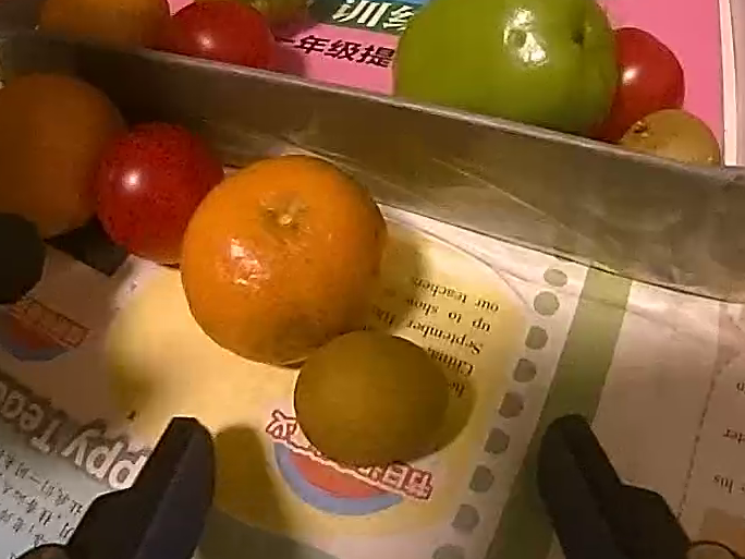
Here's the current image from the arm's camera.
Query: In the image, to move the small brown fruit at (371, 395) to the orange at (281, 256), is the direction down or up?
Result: up
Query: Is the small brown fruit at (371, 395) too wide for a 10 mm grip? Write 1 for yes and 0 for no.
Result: 1
